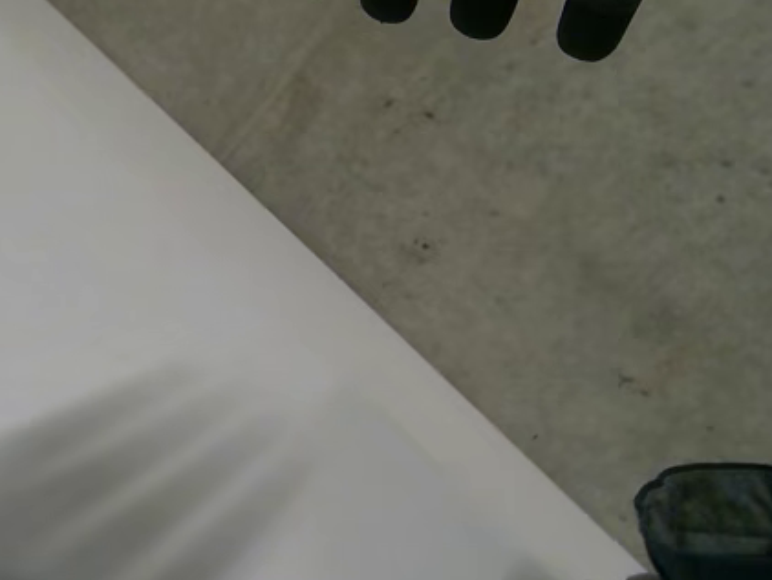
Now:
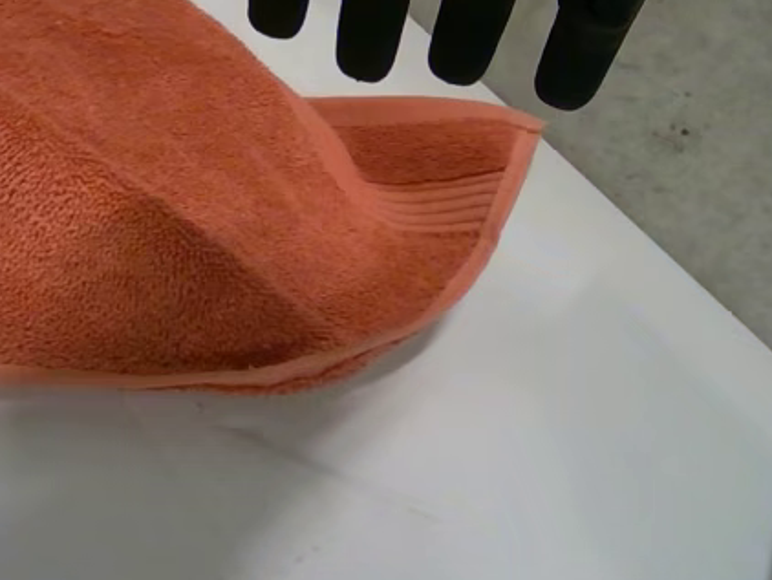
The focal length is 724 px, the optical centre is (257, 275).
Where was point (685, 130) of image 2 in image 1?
[425, 245]
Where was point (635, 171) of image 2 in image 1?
[388, 279]
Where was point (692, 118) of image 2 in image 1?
[430, 234]
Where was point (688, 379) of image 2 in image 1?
[427, 469]
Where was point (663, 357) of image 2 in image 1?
[405, 450]
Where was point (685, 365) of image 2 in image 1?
[425, 456]
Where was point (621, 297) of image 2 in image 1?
[370, 396]
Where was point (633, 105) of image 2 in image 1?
[383, 221]
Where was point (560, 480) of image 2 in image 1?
[295, 578]
